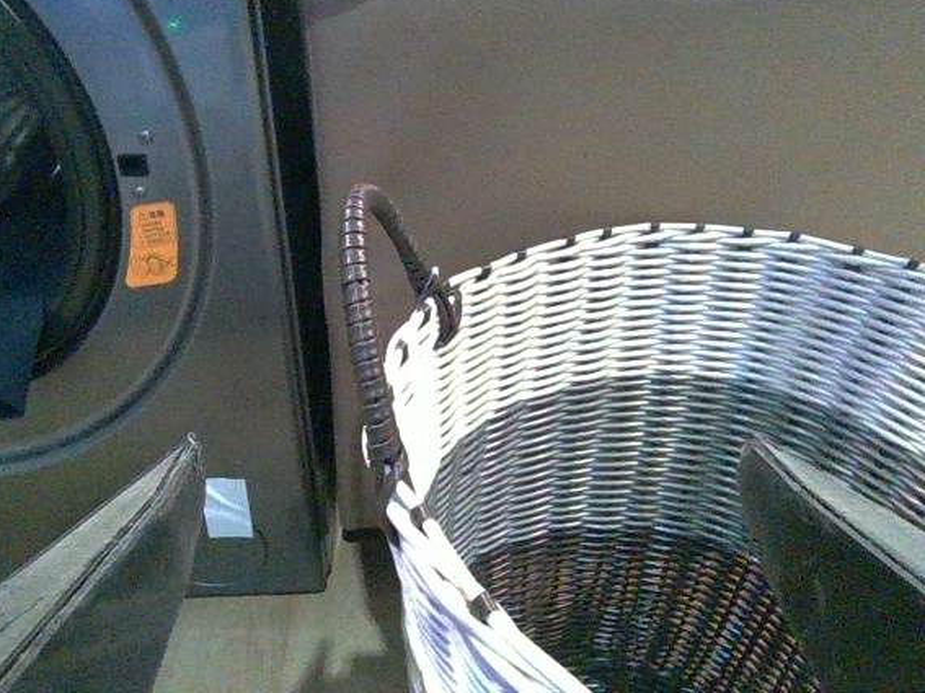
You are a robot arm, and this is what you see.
Depth reading at the woven basket at (664, 385) in m? Roughly is fine. Use a full sentence.

In this image, the depth of the woven basket at (664, 385) is roughly 0.47 meters.

How much left-right adjustment before the fingers are lined up with the woven basket at (664, 385) in m? Roughly is fine. Use a full sentence.

The sideways correction needed to align the end effector with the woven basket at (664, 385) is 0.18 meters right.

